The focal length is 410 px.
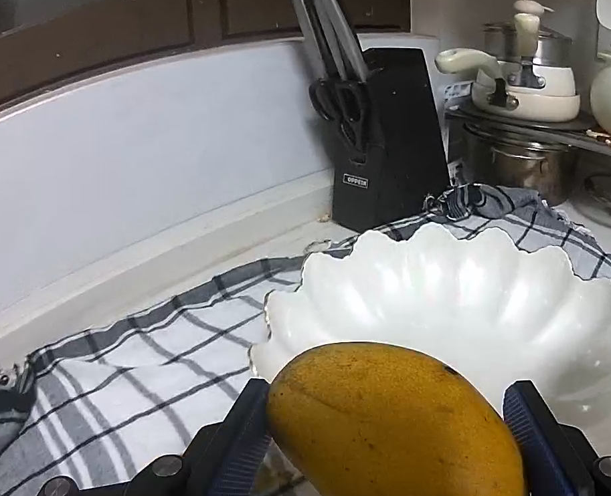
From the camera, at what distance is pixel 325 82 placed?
0.452 m

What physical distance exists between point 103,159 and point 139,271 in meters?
0.132

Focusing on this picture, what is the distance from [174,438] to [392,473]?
0.852ft

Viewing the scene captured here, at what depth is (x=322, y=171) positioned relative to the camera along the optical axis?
583 millimetres

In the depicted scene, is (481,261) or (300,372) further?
(481,261)

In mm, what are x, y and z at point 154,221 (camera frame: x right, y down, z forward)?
(-177, -32, 460)

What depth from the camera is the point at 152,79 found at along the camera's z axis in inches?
15.71

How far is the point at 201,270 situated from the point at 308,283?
196 millimetres

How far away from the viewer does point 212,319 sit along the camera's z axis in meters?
0.406

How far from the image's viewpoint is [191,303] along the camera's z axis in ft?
1.408

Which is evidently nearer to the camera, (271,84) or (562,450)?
(562,450)

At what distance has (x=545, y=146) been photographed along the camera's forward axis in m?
0.505

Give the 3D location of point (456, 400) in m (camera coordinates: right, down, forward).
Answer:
(0.034, 0.035, 0.085)

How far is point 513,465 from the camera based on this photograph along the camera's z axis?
0.072 metres

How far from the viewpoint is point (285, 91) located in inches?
19.68

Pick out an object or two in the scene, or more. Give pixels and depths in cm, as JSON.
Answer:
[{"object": "empty white scalloped bowl", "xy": [462, 294], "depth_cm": 36.0}, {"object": "black knife block", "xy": [388, 147], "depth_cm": 47.0}, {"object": "checked cloth", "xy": [127, 381], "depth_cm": 34.1}, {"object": "yellow mango", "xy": [398, 451], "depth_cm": 7.9}, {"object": "pot rack", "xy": [569, 140], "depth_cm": 46.3}]

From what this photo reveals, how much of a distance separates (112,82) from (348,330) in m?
0.345

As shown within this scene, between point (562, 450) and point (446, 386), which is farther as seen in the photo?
point (446, 386)
